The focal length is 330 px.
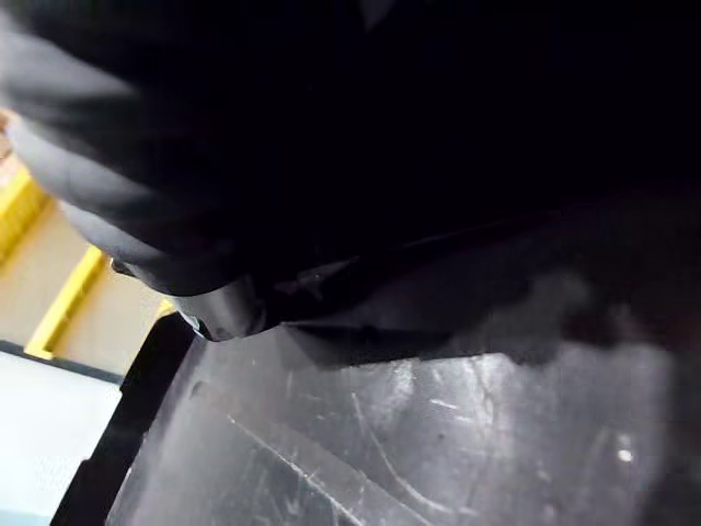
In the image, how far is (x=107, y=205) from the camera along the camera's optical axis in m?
0.048

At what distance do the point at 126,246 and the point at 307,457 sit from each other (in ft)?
0.193

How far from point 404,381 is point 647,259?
42 mm

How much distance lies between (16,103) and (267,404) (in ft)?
0.284

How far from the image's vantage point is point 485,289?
0.061 m

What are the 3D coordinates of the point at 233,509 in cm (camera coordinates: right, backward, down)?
(-2.7, -8.4, 5.9)

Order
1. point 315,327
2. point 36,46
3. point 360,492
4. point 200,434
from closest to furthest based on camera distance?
point 36,46 < point 360,492 < point 315,327 < point 200,434

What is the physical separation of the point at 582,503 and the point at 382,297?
0.051 meters

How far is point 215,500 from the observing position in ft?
0.305

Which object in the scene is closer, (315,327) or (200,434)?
(315,327)

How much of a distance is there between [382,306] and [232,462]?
64mm

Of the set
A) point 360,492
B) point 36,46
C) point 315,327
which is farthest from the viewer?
point 315,327

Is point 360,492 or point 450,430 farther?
point 450,430

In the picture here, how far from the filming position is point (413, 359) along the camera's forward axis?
0.217 feet

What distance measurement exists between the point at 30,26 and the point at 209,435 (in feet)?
0.375

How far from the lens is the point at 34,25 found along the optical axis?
0.052 m

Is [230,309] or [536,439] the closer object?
[536,439]

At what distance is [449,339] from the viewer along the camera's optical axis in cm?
6.5

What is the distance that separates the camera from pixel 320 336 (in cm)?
9.3

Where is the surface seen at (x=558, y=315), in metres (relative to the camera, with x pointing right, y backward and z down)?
(0.031, -0.048, 0.006)

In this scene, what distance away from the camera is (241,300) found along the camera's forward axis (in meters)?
0.077

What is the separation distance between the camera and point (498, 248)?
0.060 meters

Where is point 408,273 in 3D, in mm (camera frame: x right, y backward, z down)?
(16, -78, -1)
